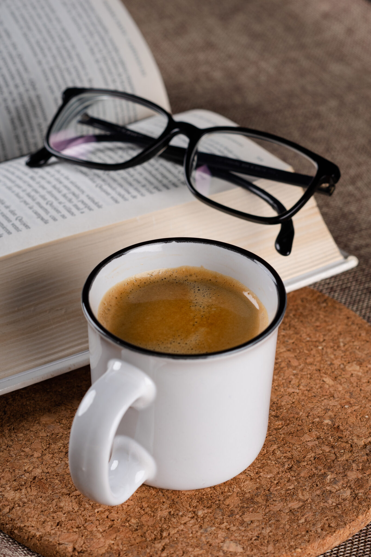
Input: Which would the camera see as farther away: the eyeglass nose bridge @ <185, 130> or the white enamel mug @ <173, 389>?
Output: eyeglass nose bridge
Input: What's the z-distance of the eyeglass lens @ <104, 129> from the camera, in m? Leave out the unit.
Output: 0.434
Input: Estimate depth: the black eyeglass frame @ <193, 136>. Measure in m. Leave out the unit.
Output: 0.404
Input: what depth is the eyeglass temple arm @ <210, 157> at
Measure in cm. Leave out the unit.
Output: 39.8
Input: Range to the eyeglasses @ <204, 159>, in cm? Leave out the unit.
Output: 39.7
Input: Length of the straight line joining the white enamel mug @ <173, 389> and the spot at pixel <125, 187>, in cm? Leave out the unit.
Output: 12.6
